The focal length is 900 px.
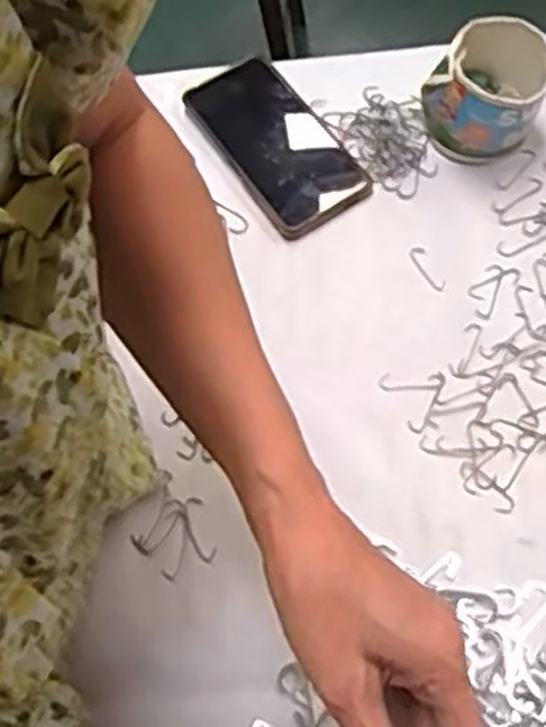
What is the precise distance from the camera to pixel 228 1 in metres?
1.899

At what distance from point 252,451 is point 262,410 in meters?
0.018

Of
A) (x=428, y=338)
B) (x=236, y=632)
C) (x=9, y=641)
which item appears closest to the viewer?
(x=9, y=641)

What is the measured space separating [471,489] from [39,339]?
33.3 cm

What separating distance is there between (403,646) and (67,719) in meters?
0.208

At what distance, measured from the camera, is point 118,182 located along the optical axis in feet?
1.342

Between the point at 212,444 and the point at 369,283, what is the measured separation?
0.879ft

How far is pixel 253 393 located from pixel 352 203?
0.315m

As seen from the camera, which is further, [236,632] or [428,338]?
[428,338]

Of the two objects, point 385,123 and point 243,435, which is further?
point 385,123

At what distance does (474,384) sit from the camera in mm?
593

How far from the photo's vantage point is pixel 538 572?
537mm

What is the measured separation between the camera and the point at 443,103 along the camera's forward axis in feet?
2.105

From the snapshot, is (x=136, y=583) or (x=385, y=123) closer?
(x=136, y=583)

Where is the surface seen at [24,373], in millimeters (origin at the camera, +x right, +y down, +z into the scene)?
(-82, 2, 312)

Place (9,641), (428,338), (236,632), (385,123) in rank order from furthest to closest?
(385,123) → (428,338) → (236,632) → (9,641)

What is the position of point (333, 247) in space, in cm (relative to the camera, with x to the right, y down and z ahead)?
(4.5, -8.7, 65.4)

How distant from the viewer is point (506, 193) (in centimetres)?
64.9

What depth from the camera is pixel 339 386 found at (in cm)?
61.2

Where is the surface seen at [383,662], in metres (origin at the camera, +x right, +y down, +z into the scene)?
(0.044, 0.114, 0.355)

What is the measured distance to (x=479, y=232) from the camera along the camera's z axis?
639 mm

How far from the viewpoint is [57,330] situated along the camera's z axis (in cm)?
32.4

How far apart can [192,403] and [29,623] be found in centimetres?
10.8
